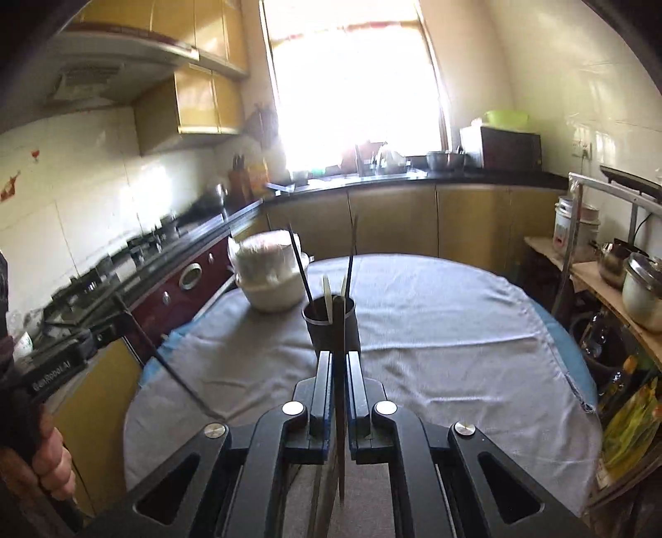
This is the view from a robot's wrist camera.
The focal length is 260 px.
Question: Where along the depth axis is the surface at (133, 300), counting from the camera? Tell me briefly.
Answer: About 461 millimeters.

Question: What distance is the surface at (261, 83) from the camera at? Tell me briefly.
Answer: Close to 1295 millimeters.

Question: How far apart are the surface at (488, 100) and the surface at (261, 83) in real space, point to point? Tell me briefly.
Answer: Roughly 1597 millimeters.

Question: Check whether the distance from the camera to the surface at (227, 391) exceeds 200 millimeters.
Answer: Yes.

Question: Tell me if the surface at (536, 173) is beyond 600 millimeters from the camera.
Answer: Yes.

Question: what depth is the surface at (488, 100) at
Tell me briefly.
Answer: Around 1142 millimeters.

